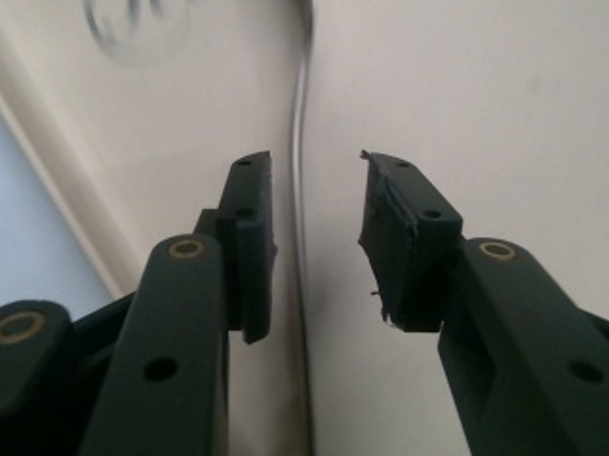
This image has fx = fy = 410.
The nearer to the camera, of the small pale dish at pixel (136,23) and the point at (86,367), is the point at (86,367).
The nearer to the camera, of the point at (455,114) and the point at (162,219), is the point at (162,219).
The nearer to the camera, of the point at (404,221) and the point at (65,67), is the point at (404,221).
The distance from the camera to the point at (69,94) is 11.4 cm.
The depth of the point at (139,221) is 11.7 cm.
